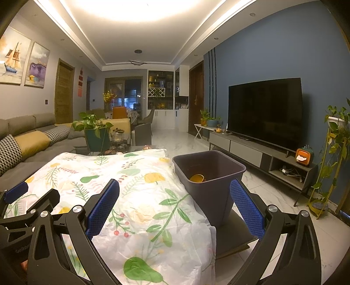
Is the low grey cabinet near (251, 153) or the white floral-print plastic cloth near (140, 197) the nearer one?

white floral-print plastic cloth

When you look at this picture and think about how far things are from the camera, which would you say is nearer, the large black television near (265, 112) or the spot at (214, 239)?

spot at (214, 239)

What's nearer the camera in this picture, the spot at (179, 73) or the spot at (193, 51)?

spot at (193, 51)

